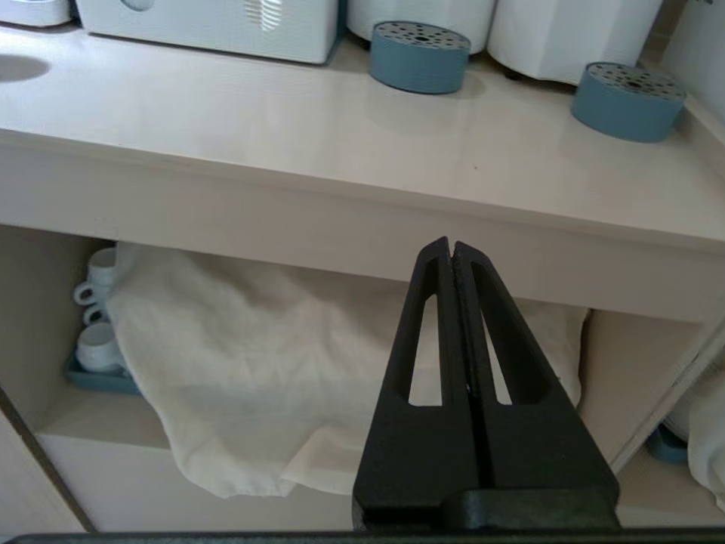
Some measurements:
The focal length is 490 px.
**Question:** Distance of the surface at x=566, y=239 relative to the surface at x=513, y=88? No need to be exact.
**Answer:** 0.30 m

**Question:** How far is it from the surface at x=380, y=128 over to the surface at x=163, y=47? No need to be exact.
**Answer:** 0.30 m

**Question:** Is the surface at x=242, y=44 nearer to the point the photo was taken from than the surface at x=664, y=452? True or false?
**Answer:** true

